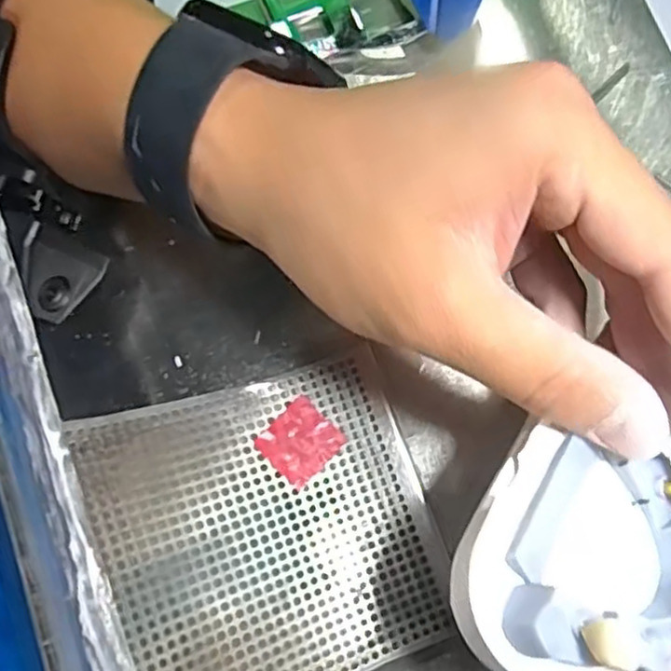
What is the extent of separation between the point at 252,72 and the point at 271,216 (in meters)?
0.041

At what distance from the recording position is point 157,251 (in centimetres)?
26.7

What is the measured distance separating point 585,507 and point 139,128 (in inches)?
5.90

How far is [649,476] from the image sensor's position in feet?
0.571

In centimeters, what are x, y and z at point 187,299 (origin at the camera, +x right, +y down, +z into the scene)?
(-5.2, -1.3, 26.3)

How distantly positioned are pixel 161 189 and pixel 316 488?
10.3cm

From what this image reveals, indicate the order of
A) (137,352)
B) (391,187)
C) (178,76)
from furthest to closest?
(137,352) > (178,76) > (391,187)

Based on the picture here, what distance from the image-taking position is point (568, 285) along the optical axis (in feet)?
0.663

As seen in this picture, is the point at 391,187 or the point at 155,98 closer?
the point at 391,187

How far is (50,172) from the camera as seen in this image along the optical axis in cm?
22.9

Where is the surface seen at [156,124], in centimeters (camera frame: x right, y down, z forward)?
(-4.5, -5.4, 18.7)

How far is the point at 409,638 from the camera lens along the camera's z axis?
0.216m

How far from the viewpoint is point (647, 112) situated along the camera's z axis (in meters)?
0.252

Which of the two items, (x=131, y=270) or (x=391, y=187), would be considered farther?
(x=131, y=270)

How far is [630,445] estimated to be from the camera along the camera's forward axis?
0.158m

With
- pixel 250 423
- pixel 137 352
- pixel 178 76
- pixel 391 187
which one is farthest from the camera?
pixel 137 352

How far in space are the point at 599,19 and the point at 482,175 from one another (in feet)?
0.535

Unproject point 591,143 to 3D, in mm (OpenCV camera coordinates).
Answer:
(56, -42, 147)

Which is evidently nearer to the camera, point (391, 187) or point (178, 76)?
point (391, 187)

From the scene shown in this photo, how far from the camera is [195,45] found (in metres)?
0.185

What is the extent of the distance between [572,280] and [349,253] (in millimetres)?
79

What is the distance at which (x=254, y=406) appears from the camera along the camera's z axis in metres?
0.231

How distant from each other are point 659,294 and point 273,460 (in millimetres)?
130
